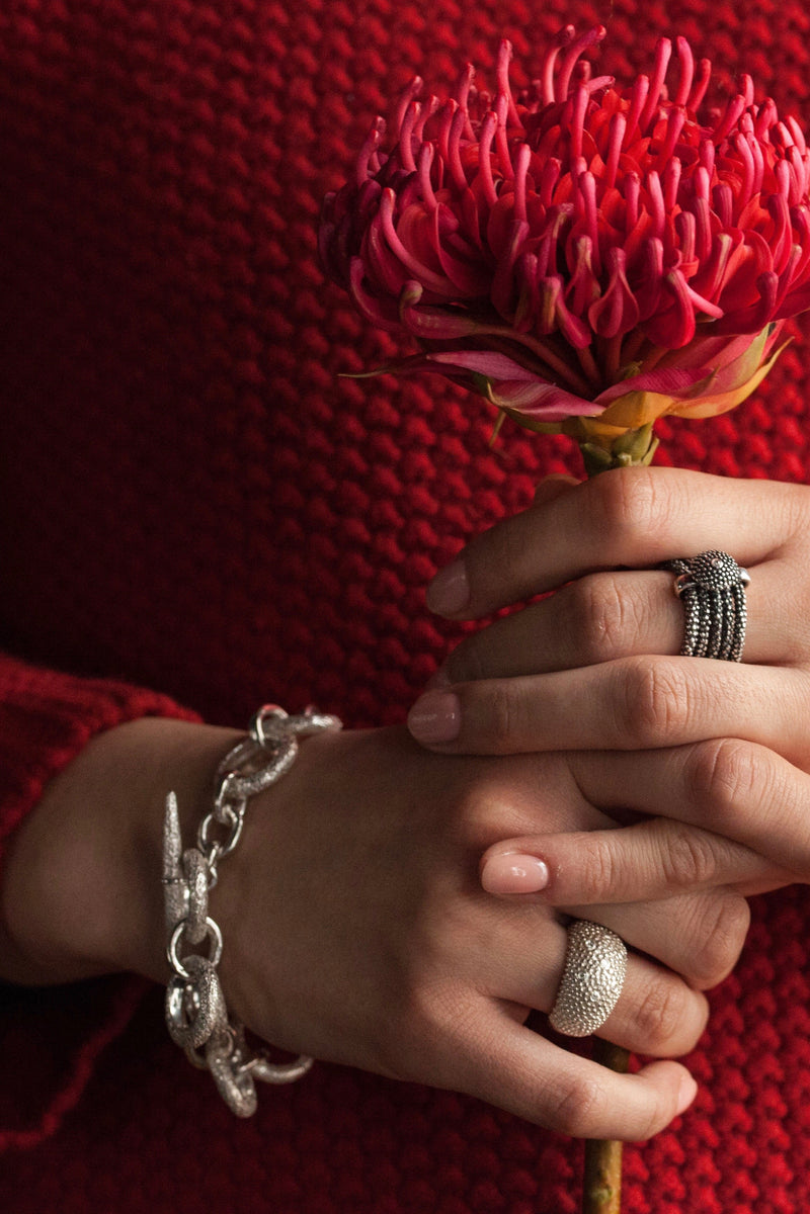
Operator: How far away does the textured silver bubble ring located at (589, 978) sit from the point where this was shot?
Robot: 318 millimetres
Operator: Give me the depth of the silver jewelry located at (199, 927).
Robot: 346 millimetres
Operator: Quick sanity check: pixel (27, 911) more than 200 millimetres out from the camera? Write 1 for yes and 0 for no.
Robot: 1
